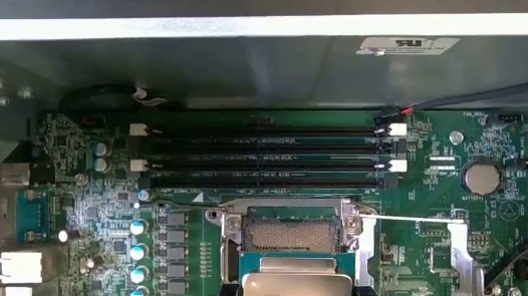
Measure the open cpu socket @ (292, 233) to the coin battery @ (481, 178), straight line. Around 11.8 cm.
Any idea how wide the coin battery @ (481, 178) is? Around 2.5 cm.
